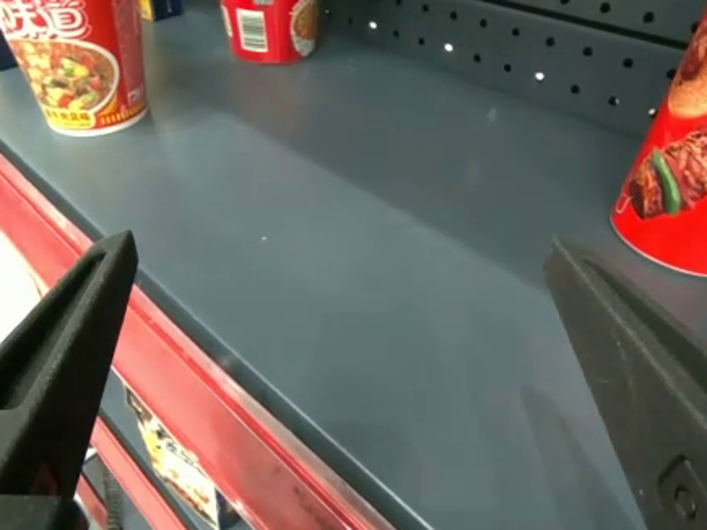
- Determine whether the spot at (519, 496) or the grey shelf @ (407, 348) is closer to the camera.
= spot at (519, 496)
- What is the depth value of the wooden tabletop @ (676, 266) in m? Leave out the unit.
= Not in the image.
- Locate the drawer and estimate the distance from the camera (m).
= No drawer in view.
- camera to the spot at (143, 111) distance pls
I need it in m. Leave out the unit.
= 0.35
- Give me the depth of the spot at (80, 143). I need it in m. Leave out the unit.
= 0.33
